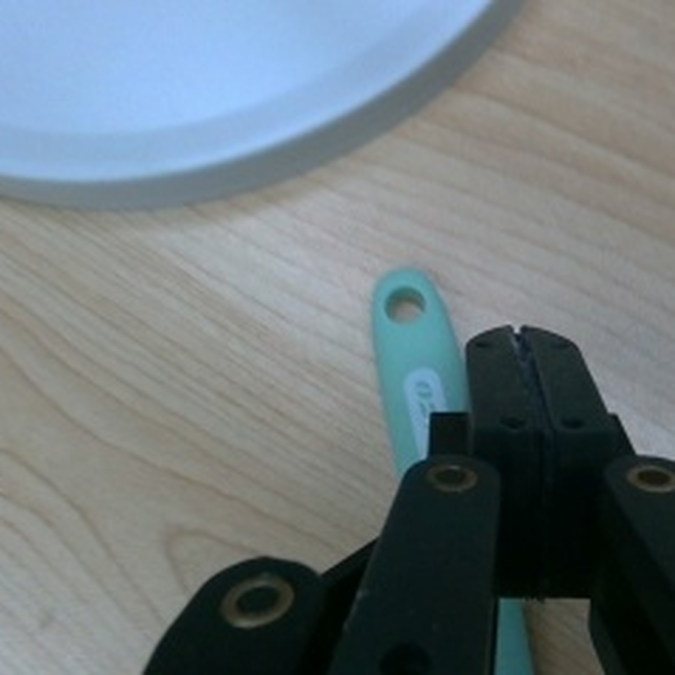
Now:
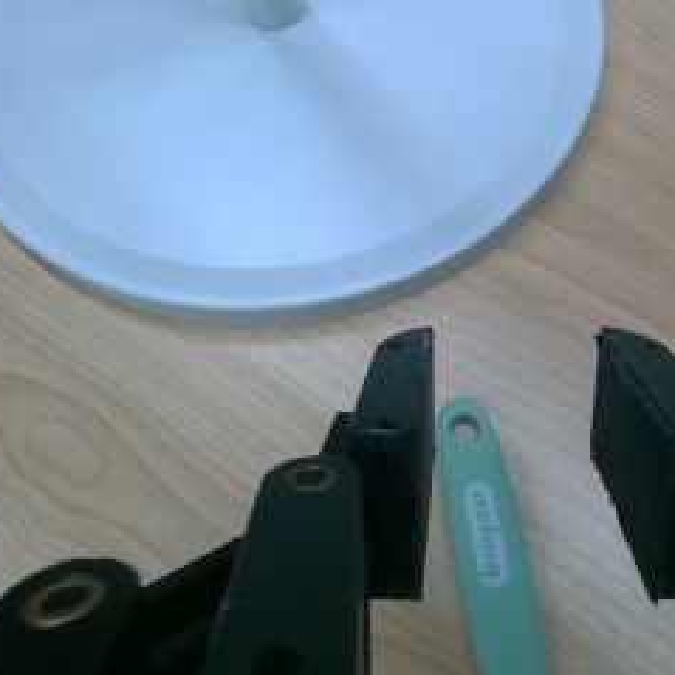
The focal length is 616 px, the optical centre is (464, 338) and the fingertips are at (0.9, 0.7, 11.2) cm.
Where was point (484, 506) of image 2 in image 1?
[430, 397]
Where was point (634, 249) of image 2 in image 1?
[621, 75]
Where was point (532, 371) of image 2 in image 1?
[493, 233]
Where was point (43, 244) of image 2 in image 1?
out of view
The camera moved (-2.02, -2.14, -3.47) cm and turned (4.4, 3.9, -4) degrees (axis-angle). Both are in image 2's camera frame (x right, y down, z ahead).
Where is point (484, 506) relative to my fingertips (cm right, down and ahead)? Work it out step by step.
In image 1: (430, 397)
Lens distortion: small
Without the rotation = (430, 397) rotated by (-4.4, -3.9, 4) degrees = (381, 442)
Disparity in x = 381 - 484 = -103 px
Pixels from centre = 381 - 464 = -83 px
Depth = (focal length · move right - pixels from centre · move ahead) / disparity = (616 · (-2.02) - (-83) · (-3.47)) / (-103) = (-1244.32 - 288.01) / (-103) = -1532.33 / (-103) = 14.9 cm
Right of the camera = (x - centre x) · depth / focal length = (484 - 464) · 14.9 / 616 = 0.5 cm
Down from the camera = (y - centre y) · depth / focal length = (506 - 338) · 14.9 / 616 = 4.1 cm
From the fingertips = (right, down, depth) - fingertips = (0.5, 4.1, 14.9) - (0.9, 0.7, 11.2) = (-0.4, 3.4, 3.7) cm
Is that point where the fingertips would close? no
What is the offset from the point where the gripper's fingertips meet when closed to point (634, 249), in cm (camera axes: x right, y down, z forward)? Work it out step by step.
In image 1: (621, 75)
Lens distortion: small
Without the rotation = (621, 75) rotated by (-4.4, -3.9, 4) degrees = (589, 142)
Disparity in y = 142 - 249 = -107 px
Pixels from centre = 142 - 338 = -196 px
Depth = (focal length · move down - pixels from centre · move ahead) / disparity = (616 · (-2.14) - (-196) · (-3.47)) / (-107) = (-1318.24 - 680.12) / (-107) = -1998.36 / (-107) = 18.7 cm
Right of the camera = (x - centre x) · depth / focal length = (634 - 464) · 18.7 / 616 = 5.2 cm
Down from the camera = (y - centre y) · depth / focal length = (249 - 338) · 18.7 / 616 = -2.7 cm
From the fingertips = (right, down, depth) - fingertips = (5.2, -2.7, 18.7) - (0.9, 0.7, 11.2) = (4.3, -3.4, 7.5) cm
Is that point where the fingertips would close? no
